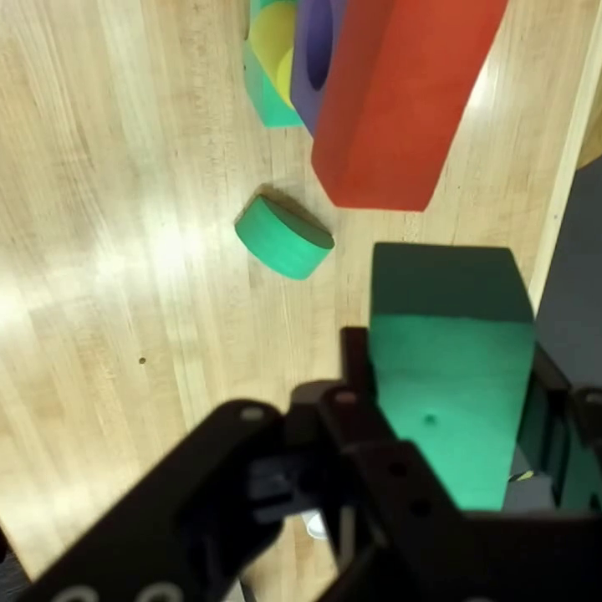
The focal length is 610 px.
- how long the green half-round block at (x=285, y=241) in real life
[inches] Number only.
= 2.9
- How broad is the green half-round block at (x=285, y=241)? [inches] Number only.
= 1.9
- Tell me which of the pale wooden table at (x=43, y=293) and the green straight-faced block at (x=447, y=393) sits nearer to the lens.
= green straight-faced block
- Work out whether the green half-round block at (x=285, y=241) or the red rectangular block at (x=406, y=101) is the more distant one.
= green half-round block
